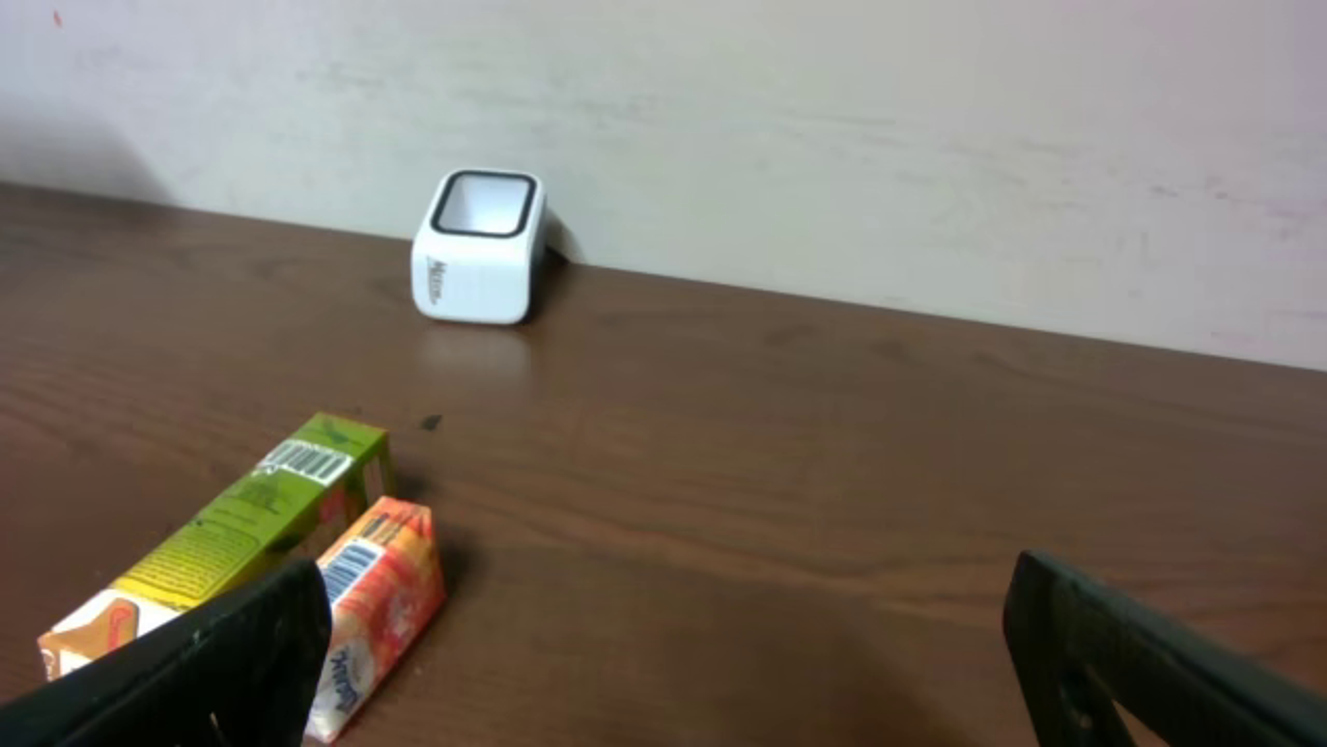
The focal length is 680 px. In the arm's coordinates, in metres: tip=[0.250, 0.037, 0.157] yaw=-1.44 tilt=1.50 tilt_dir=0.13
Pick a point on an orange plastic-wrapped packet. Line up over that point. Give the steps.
Orange plastic-wrapped packet: at (380, 567)
Going straight down, the gripper lands: below the image
Gap right in the image: about -0.094 m
Gap up in the image: about 0.110 m
Image right, in the arm's axes = (cos(yaw), sin(yaw)) = (cos(-1.44), sin(-1.44)) = (0.130, -0.991)
Image up, in the arm's axes = (-sin(yaw), cos(yaw)) = (0.991, 0.130)
Move = gap right * image right + gap up * image up = -0.094 * (0.130, -0.991) + 0.110 * (0.991, 0.130) = (0.097, 0.107) m
New position = tip + move = (0.250, 0.037) + (0.097, 0.107) = (0.347, 0.144) m
Length of the move = sqrt(0.097^2 + 0.107^2) = 0.144 m
Lined up to begin with (within 0.02 m)? 0.144 >= 0.02, so no
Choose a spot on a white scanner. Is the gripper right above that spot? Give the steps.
White scanner: at (477, 252)
Going straight down, the gripper lands: below the image
Gap right in the image: about -0.127 m
Gap up in the image: about 0.398 m
Image right, in the arm's axes = (cos(yaw), sin(yaw)) = (cos(-1.44), sin(-1.44)) = (0.130, -0.991)
Image up, in the arm's axes = (-sin(yaw), cos(yaw)) = (0.991, 0.130)
Move = gap right * image right + gap up * image up = -0.127 * (0.130, -0.991) + 0.398 * (0.991, 0.130) = (0.378, 0.178) m
New position = tip + move = (0.250, 0.037) + (0.378, 0.178) = (0.628, 0.215) m
Length of the move = sqrt(0.378^2 + 0.178^2) = 0.418 m
Lined up (within 0.02 m)? 0.418 >= 0.02, so no
